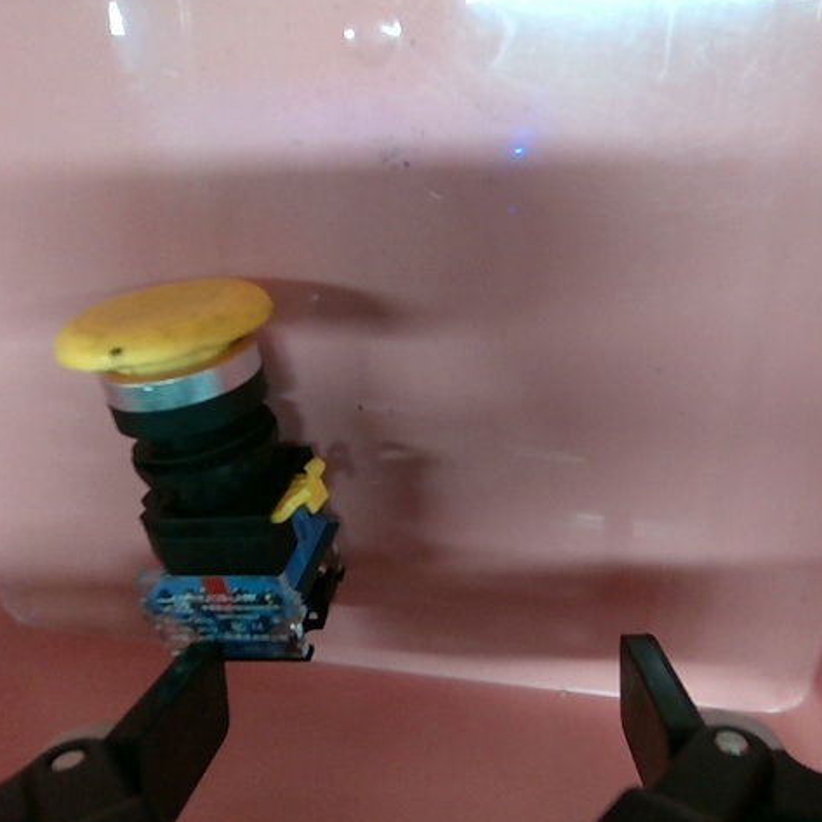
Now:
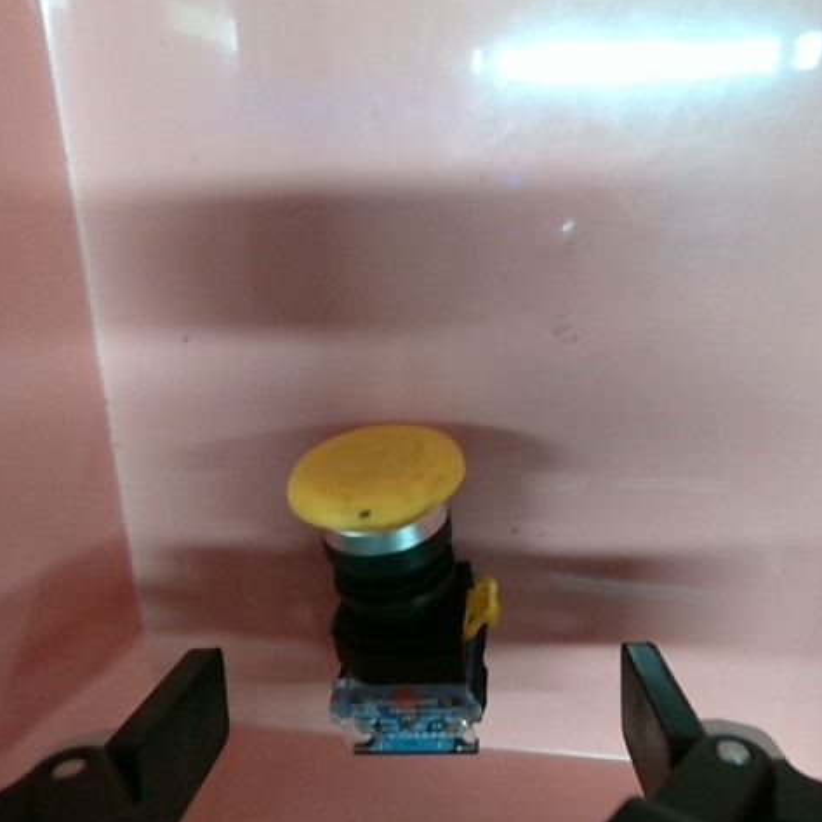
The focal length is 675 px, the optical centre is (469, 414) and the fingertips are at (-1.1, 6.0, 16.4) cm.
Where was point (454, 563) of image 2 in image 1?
[272, 438]
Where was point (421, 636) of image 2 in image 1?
[225, 517]
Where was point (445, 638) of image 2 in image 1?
[252, 519]
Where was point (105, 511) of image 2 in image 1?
out of view
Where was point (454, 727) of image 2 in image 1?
[279, 629]
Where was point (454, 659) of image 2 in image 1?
[264, 544]
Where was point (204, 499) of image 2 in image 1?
[22, 373]
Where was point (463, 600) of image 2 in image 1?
[285, 482]
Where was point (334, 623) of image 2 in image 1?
[142, 506]
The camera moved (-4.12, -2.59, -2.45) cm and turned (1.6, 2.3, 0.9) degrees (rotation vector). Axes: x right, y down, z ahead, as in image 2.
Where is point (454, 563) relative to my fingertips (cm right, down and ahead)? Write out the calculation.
Match in image 1: (272, 438)
Lens distortion: small
Without the rotation = (272, 438) rotated by (-1.6, -2.3, -0.9) degrees = (242, 461)
Shift in x = 242 - 454 = -212 px
Pixels from centre = 242 - 469 = -227 px
Depth = (focal length * move right - pixels from centre * move ahead) / shift = (675 * (-4.12) - (-227) * (-2.45)) / (-212) = (-2781 - 556.15) / (-212) = -3337.15 / (-212) = 15.7 cm
Right of the camera = (x - centre x) * depth / focal length = (454 - 469) * 15.7 / 675 = -0.3 cm
Down from the camera = (y - centre y) * depth / focal length = (563 - 414) * 15.7 / 675 = 3.5 cm
From the fingertips = (right, down, depth) - fingertips = (-0.3, 3.5, 15.7) - (-1.1, 6.0, 16.4) = (0.8, -2.5, -0.7) cm
Between the fingers? no
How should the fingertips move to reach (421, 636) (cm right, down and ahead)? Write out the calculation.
Match in image 1: (225, 517)
Lens distortion: small
Without the rotation = (225, 517) rotated by (-1.6, -2.3, -0.9) degrees = (194, 542)
Shift in x = 194 - 421 = -227 px
Pixels from centre = 194 - 469 = -275 px
Depth = (focal length * move right - pixels from centre * move ahead) / shift = (675 * (-4.12) - (-275) * (-2.45)) / (-227) = (-2781 - 673.75) / (-227) = -3454.75 / (-227) = 15.2 cm
Right of the camera = (x - centre x) * depth / focal length = (421 - 469) * 15.2 / 675 = -1.1 cm
Down from the camera = (y - centre y) * depth / focal length = (636 - 414) * 15.2 / 675 = 5.0 cm
From the fingertips = (right, down, depth) - fingertips = (-1.1, 5.0, 15.2) - (-1.1, 6.0, 16.4) = (0.0, -1.0, -1.2) cm
Between the fingers? maybe
